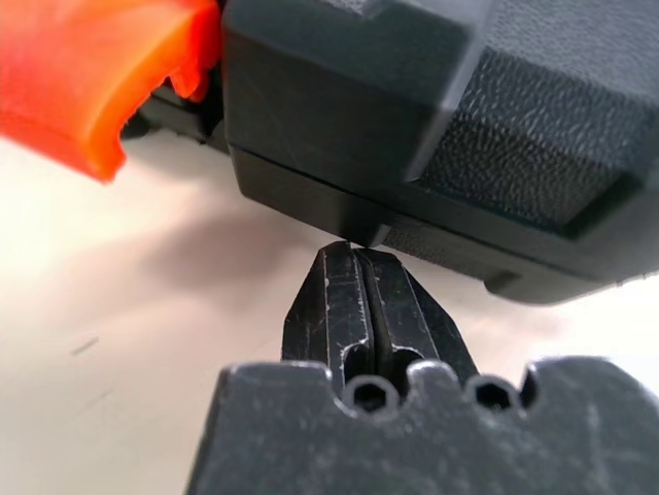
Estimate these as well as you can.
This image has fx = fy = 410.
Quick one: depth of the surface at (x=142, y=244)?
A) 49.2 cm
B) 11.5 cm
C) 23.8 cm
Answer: B
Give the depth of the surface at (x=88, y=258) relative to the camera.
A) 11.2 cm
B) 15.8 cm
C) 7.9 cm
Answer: A
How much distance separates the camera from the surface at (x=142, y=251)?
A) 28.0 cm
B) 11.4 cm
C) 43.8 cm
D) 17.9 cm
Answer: B
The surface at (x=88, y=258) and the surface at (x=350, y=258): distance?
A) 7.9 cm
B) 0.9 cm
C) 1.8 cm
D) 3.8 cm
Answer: A
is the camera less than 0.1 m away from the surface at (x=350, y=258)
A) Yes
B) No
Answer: A
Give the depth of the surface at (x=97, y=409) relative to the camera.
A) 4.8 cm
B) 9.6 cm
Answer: B
